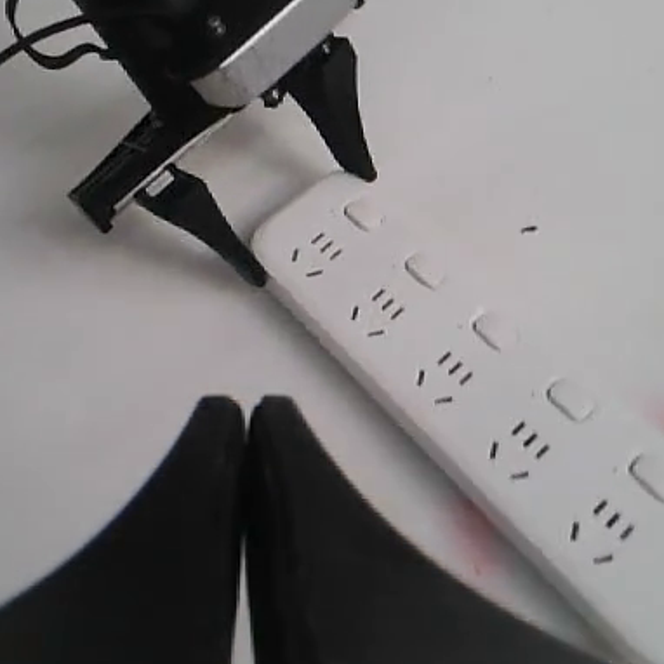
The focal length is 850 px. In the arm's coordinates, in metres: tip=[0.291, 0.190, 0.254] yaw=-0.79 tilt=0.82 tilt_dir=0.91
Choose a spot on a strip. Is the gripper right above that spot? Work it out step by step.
Strip: at (463, 386)
Where the gripper would land: (313, 622)
Gap right in the picture ≈ 0.068 m
Gap up in the picture ≈ 0.093 m
Picture right, in the arm's axes = (cos(yaw), sin(yaw)) = (cos(-0.79), sin(-0.79)) = (0.704, -0.710)
Picture up, in the arm's axes = (-sin(yaw), cos(yaw)) = (0.710, 0.704)
Move = gap right * picture right + gap up * picture up = 0.068 * (0.704, -0.710) + 0.093 * (0.710, 0.704) = (0.114, 0.017) m
Target = tip + move = (0.291, 0.190) + (0.114, 0.017) = (0.405, 0.207) m
Distance to move = sqrt(0.114^2 + 0.017^2) = 0.115 m
Lined up (within 0.02 m)? 0.115 >= 0.02, so no
